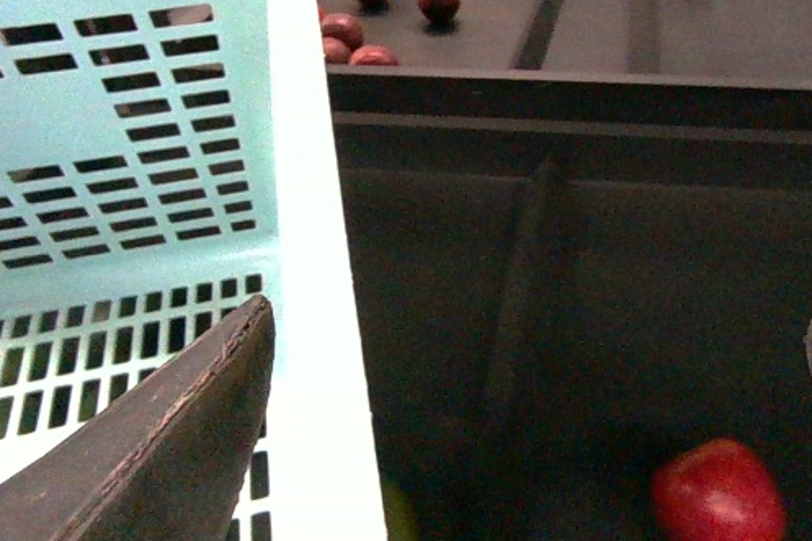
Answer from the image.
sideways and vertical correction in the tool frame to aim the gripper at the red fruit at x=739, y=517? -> right by 14 centimetres, then down by 30 centimetres
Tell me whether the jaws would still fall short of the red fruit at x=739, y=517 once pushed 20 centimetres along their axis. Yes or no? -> no
